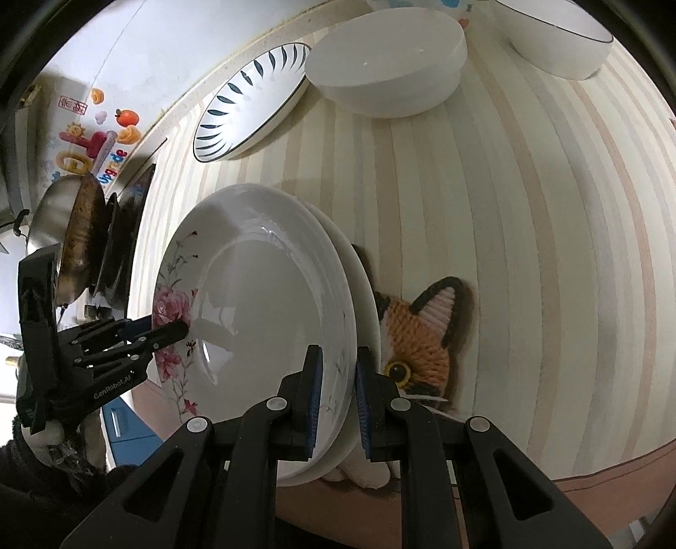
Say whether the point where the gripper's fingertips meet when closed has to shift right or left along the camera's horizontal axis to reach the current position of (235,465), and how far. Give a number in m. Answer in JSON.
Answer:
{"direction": "left", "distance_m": 0.026}

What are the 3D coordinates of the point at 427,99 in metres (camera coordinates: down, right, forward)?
(-0.120, 0.058, 0.126)

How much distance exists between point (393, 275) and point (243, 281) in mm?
106

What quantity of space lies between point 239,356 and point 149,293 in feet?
0.807

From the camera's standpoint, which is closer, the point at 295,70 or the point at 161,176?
the point at 295,70

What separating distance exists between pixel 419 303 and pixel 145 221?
47.6 centimetres

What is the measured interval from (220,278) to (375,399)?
162 mm

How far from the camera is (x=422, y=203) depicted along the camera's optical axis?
0.147m

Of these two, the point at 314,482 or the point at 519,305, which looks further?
the point at 314,482

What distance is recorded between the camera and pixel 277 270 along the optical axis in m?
0.167

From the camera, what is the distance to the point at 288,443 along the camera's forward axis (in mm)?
63

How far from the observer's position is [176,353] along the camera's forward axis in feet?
0.635

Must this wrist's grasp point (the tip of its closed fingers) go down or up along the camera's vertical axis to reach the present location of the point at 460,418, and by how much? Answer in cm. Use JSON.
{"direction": "down", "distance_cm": 3.8}

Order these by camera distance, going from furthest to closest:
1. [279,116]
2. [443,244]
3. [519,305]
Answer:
[279,116], [443,244], [519,305]

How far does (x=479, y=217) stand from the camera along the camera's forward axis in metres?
0.130

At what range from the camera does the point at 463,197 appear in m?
0.135

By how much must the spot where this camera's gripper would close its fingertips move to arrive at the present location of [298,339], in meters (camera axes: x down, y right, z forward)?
(-0.004, -0.024, 0.025)

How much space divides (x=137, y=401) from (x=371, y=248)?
0.455 m

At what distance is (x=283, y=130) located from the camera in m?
0.213

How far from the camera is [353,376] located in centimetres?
10.7

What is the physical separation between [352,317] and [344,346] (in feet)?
0.045

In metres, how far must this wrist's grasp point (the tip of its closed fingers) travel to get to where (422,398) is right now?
0.056

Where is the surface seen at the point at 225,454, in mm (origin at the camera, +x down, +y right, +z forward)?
(51, -34, 62)

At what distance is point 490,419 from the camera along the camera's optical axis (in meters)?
0.113

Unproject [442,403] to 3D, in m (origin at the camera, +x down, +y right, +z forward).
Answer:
(0.066, 0.060, 0.128)

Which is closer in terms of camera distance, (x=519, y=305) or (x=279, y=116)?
(x=519, y=305)

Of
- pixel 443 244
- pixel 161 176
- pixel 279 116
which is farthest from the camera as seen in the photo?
pixel 161 176
